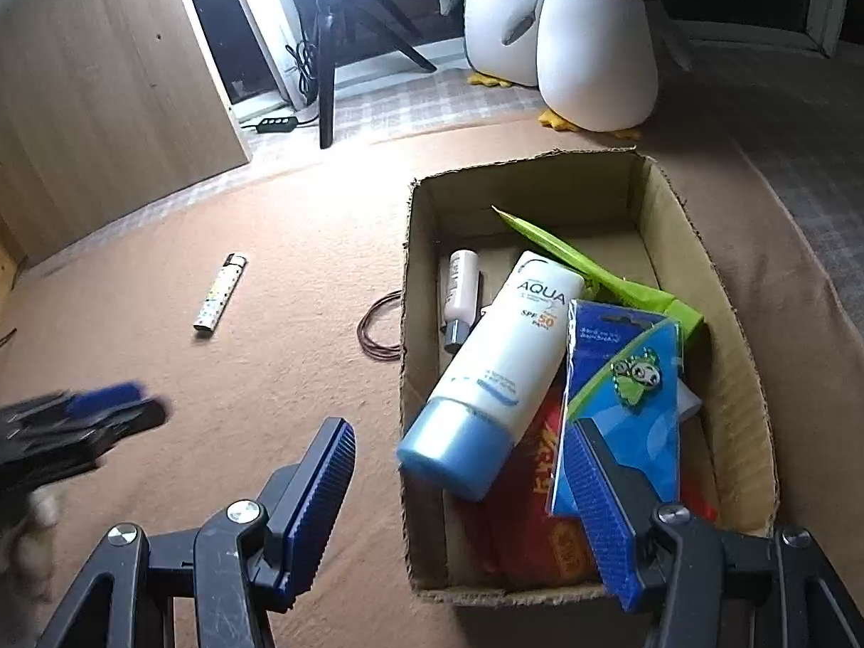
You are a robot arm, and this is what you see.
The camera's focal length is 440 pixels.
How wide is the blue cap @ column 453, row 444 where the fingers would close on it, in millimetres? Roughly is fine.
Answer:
41 mm
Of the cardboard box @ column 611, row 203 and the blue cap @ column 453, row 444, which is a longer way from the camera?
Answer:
The cardboard box
